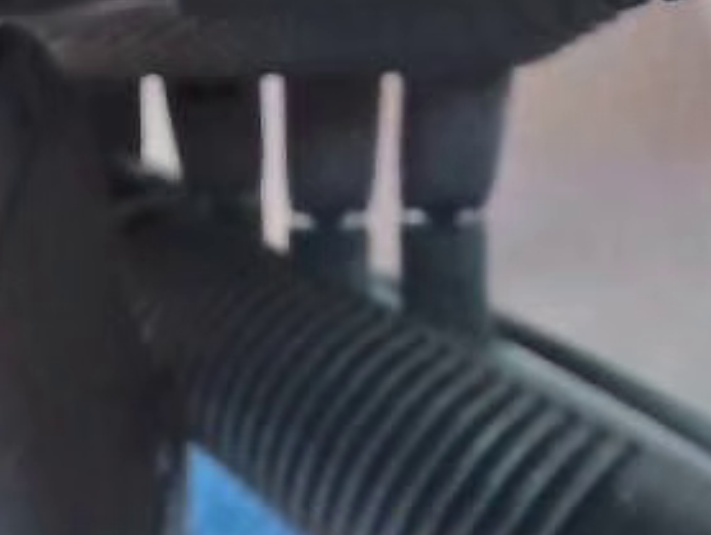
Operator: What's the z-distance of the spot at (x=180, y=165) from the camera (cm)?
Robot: Roughly 11.0cm
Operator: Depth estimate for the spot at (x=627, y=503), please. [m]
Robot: Roughly 0.076m
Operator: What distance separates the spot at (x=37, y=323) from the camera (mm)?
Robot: Roughly 63mm
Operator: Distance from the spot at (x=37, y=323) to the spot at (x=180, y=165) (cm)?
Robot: Roughly 5.1cm
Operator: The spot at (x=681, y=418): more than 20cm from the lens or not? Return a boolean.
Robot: False
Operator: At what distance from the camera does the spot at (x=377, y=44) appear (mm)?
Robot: Roughly 78mm
